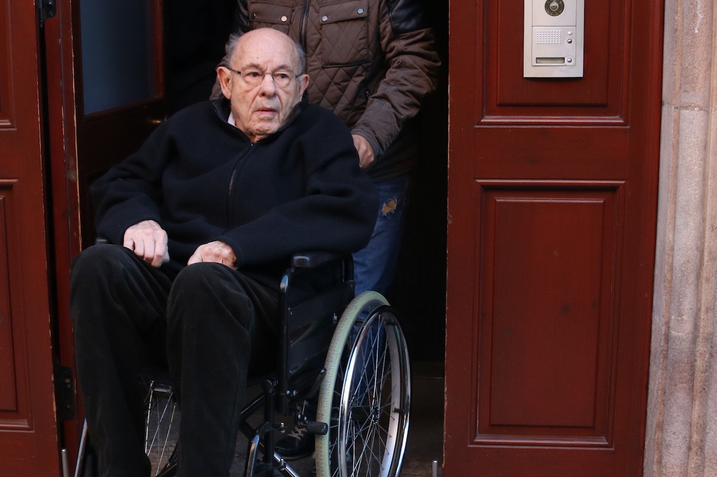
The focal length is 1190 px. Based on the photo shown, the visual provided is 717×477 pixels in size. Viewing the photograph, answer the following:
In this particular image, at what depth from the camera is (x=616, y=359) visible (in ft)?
11.7

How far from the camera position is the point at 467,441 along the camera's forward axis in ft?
11.9

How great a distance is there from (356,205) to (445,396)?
83 centimetres

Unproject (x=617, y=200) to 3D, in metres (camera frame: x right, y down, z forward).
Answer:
(0.73, -0.11, 3.48)

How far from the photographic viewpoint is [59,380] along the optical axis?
3715mm

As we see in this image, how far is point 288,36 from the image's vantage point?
333 centimetres

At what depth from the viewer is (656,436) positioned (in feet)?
11.3

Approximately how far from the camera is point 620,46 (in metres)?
3.42

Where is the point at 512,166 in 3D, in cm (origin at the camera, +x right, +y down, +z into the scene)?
(44, -21, 348)

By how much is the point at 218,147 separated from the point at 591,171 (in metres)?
1.06

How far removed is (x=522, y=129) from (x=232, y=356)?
115 cm

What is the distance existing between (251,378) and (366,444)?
618 millimetres

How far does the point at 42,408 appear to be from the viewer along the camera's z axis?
12.1 ft

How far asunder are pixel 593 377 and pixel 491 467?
1.36ft

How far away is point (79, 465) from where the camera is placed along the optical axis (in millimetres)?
3027

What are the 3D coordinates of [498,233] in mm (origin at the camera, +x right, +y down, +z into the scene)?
(406, -13, 3519)

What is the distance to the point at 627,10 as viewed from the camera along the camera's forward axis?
11.1 feet

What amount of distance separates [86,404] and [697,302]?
164 centimetres
